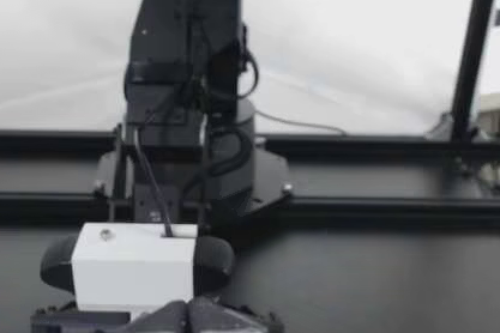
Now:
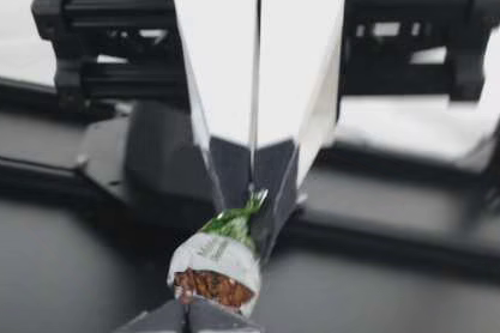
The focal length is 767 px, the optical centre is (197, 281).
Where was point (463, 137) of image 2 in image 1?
[426, 117]
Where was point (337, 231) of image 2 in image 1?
[323, 210]
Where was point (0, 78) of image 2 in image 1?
[19, 130]
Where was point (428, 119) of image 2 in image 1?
[396, 105]
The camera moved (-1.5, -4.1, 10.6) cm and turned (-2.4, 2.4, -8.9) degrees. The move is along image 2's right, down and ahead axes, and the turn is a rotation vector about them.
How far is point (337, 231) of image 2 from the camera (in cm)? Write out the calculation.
Same point in image 1: (323, 210)
Lens distortion: small
Without the rotation = (323, 210) rotated by (2.4, -2.4, 8.9) degrees = (303, 196)
Disparity in y = 196 - 231 = -35 px
Pixels from centre = 196 - 281 = -85 px
Depth = (focal length · move down - pixels from centre · move ahead) / disparity = (767 · (-4.1) - (-85) · 10.6) / (-35) = (-3144.7 - (-901)) / (-35) = -2243.7 / (-35) = 64.1 cm
